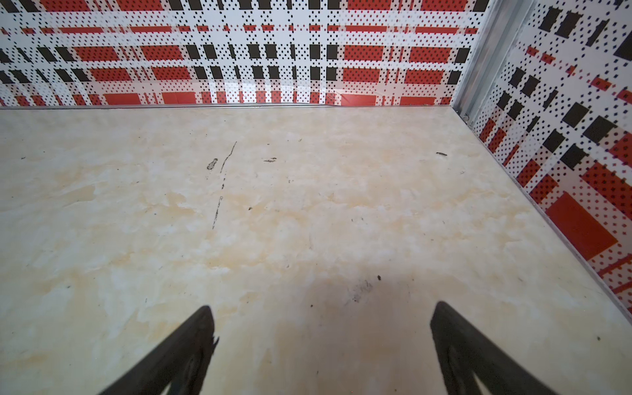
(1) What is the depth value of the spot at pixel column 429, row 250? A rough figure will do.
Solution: 8 inches.
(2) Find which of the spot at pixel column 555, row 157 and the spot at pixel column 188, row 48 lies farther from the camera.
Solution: The spot at pixel column 188, row 48.
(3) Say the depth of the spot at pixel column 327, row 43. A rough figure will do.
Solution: 15 inches.
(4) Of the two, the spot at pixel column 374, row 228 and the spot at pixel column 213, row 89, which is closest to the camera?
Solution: The spot at pixel column 374, row 228.
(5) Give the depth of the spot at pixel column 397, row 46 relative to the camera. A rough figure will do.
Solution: 15 inches.
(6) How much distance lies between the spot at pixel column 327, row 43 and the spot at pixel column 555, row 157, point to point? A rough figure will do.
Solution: 14 inches.
